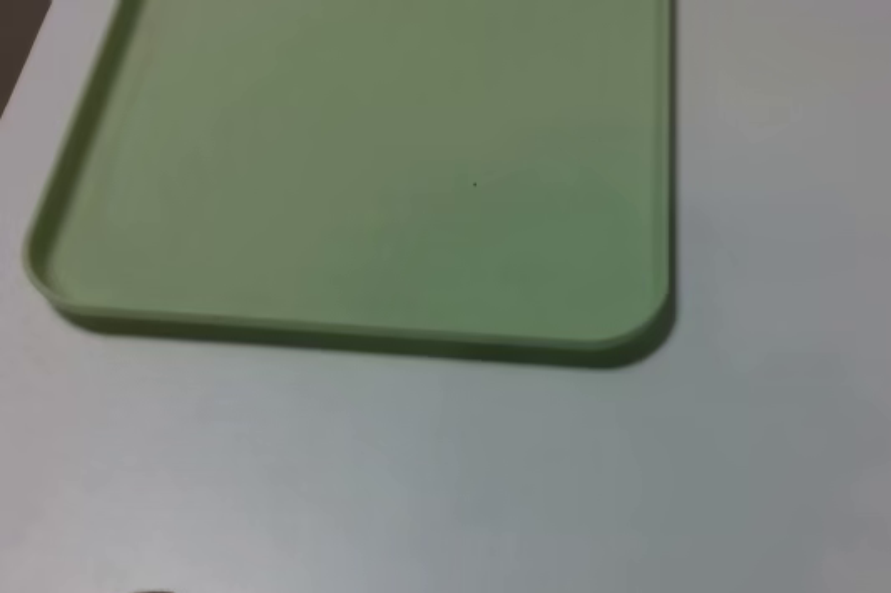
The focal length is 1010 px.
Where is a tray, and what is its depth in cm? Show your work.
Position in the image: (370, 167)
Edge pixels: (47, 183), (674, 183)
Size in the image = 674 - 47 = 627 px
Physical size ≈ 27.1 cm
Distance = focal length * physical size / size in the image = 1010 * 27.1 / 627 = 43.7 cm
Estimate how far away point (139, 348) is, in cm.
41.2
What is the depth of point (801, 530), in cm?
38.1
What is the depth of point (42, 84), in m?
0.481
